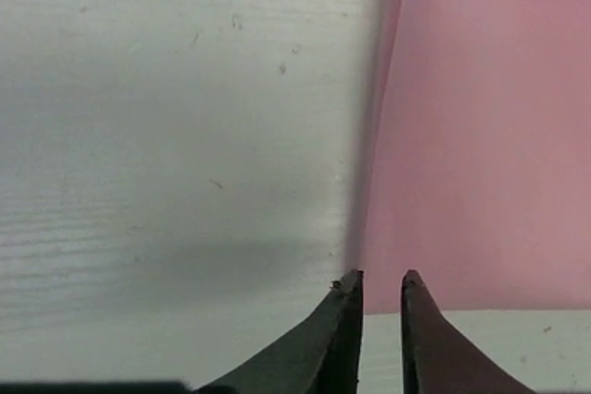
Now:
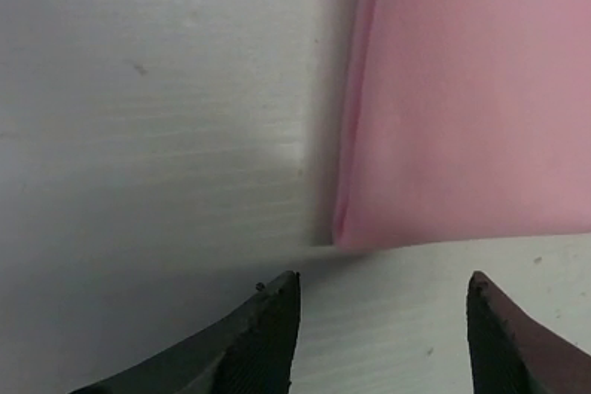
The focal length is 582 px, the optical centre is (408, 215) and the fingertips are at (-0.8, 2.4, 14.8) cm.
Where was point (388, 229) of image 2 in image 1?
[395, 294]
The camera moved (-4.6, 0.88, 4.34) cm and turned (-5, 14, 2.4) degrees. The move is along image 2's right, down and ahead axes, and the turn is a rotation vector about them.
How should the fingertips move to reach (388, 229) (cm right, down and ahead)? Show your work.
Same point in image 1: (395, 294)
Lens distortion: small
With the camera's turn undone = (395, 294) rotated by (5, -14, -2.4) degrees = (252, 248)
Disparity in x = 252 - 388 = -136 px
Pixels from centre = 252 - 408 = -156 px
Depth = (focal length · move right - pixels from centre · move ahead) / disparity = (582 · (-4.6) - (-156) · 4.34) / (-136) = (-2677.2 - (-677.04)) / (-136) = -2000.16 / (-136) = 14.7 cm
Right of the camera = (x - centre x) · depth / focal length = (388 - 408) · 14.7 / 582 = -0.5 cm
Down from the camera = (y - centre y) · depth / focal length = (229 - 215) · 14.7 / 582 = 0.4 cm
From the fingertips = (right, down, depth) - fingertips = (-0.5, 0.4, 14.7) - (-0.8, 2.4, 14.8) = (0.3, -2.0, -0.1) cm
Between the fingers? maybe
